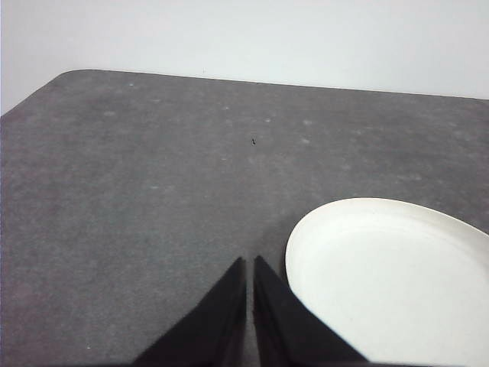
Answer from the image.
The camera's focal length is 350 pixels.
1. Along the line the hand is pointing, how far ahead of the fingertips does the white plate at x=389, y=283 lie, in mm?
Approximately 131 millimeters.
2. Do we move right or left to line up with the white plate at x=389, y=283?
Right.
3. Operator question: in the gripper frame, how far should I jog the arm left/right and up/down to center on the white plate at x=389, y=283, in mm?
Right 111 millimeters, then down 103 millimeters.
